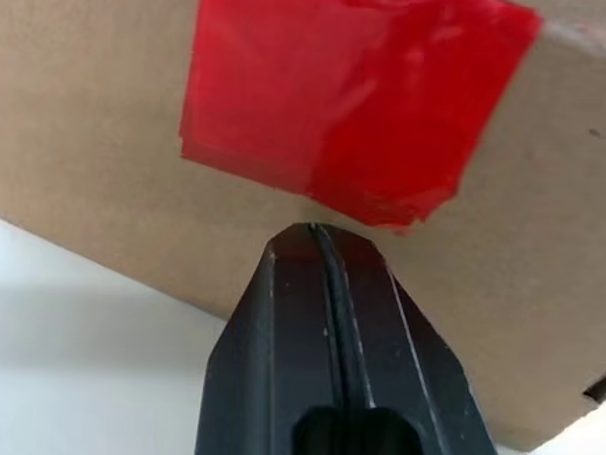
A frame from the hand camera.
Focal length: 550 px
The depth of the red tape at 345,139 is 78 millimetres.
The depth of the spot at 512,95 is 67 millimetres.
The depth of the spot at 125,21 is 79 millimetres.
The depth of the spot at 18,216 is 126 millimetres.
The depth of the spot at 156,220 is 106 millimetres.
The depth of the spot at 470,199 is 80 millimetres.
